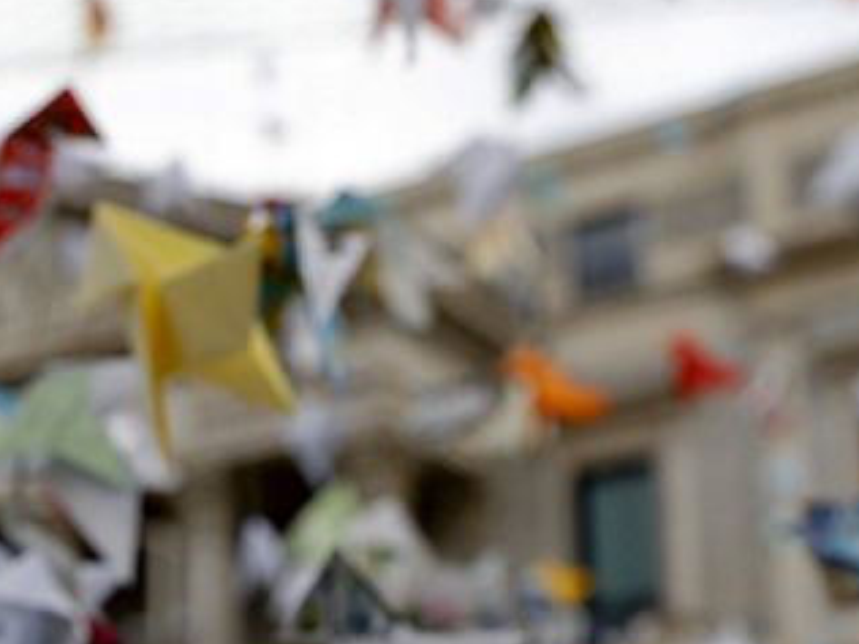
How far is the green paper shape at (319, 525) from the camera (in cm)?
683.6
